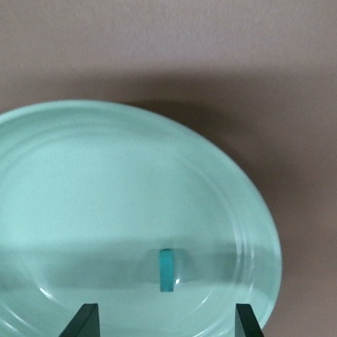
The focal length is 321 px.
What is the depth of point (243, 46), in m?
0.15
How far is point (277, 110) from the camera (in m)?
0.17
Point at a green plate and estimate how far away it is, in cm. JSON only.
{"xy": [45, 201], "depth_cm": 18.3}
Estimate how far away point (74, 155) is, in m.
0.17
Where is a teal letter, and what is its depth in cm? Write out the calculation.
Location: (169, 269)
Endpoints: (166, 249), (166, 291)
Size in the image = 291 - 249 = 42 px
Real size ≈ 2.6 cm
Distance from the camera = focal length * real size / size in the image = 321 * 2.6 / 42 = 19.9 cm
